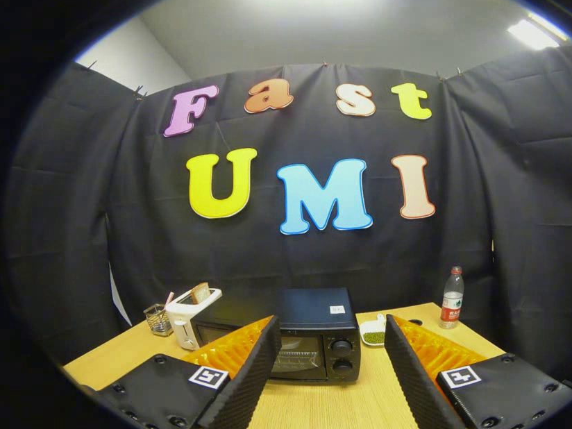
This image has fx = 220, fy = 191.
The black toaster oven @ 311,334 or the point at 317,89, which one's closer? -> black toaster oven @ 311,334
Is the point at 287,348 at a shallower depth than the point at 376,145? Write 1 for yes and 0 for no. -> 1
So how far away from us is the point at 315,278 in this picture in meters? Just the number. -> 0.832
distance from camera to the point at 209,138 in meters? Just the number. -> 0.948
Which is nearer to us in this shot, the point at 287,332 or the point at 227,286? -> point at 287,332
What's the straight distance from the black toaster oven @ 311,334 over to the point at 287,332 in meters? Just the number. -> 0.042
